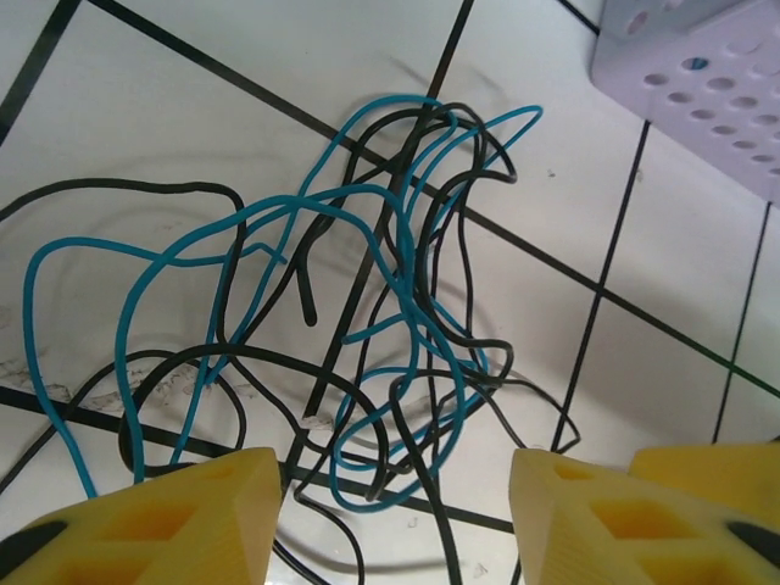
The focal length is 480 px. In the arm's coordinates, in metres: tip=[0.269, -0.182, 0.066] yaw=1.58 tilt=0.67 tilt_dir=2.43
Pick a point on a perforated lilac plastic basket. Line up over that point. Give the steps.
Perforated lilac plastic basket: pixel (691, 66)
Where the gripper would land: (304, 412)
Error right in the picture ≈ 0.126 m
Error up in the picture ≈ 0.116 m
Picture right, in the arm's axes = (cos(yaw), sin(yaw)) = (cos(1.58), sin(1.58)) = (-0.009, 1.000)
Picture up, in the arm's axes = (-sin(yaw), cos(yaw)) = (-1.000, -0.009)
Move = error right · picture right + error up · picture up = 0.126 · (-0.009, 1.000) + 0.116 · (-1.000, -0.009) = (-0.117, 0.125) m
Goal = tip + move = (0.269, -0.182) + (-0.117, 0.125) = (0.152, -0.057) m
Distance to move = √((-0.117)² + 0.125²) = 0.171 m
Lined up before moving (within 0.02 m)? 0.171 ≥ 0.02, so no
